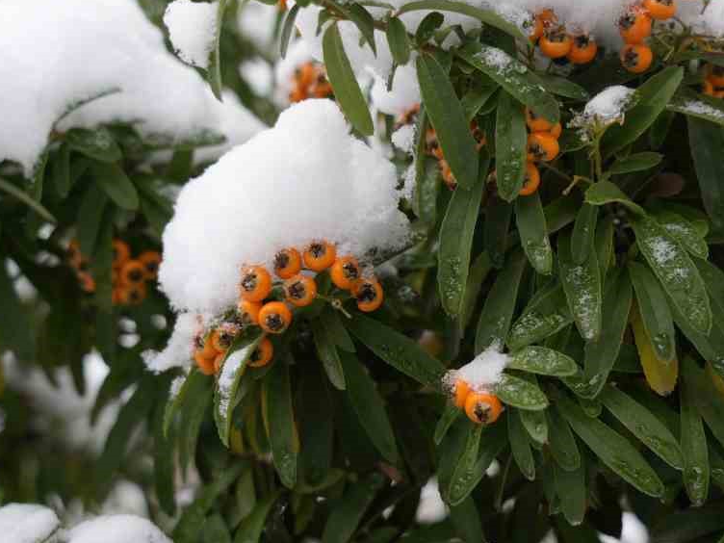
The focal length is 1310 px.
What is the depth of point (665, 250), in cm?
27.2
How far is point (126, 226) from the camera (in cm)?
35.3
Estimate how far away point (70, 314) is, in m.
0.373
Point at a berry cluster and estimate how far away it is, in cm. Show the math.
Position in the image: (283, 299)
Edges: (193, 349), (358, 259)
Apparent span = sqrt((358 - 193)^2 + (349 - 259)^2) = 188 px
Real span ≈ 3.9 cm
Distance = focal length * real span / apparent span = 1310 * 3.9 / 188 = 27.2 cm
